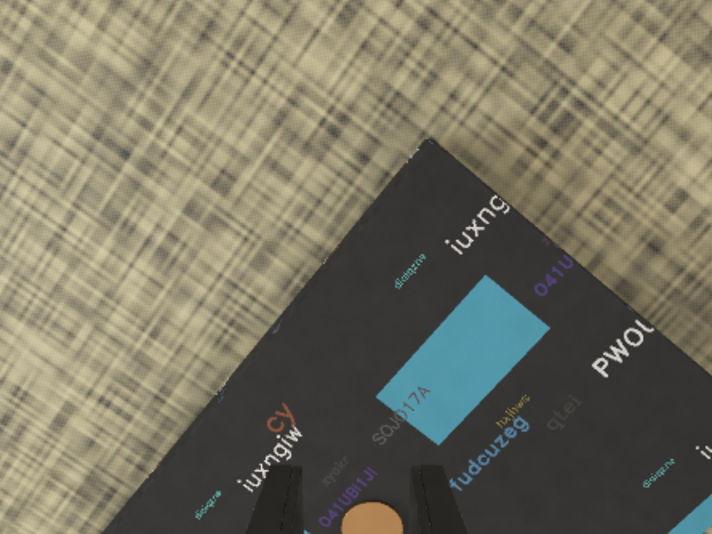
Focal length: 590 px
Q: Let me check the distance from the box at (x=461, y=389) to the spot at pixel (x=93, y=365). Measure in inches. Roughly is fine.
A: approximately 6 inches
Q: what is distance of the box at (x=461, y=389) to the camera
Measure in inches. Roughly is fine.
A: approximately 8 inches
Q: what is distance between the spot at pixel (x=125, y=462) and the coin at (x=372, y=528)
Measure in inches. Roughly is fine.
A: approximately 4 inches
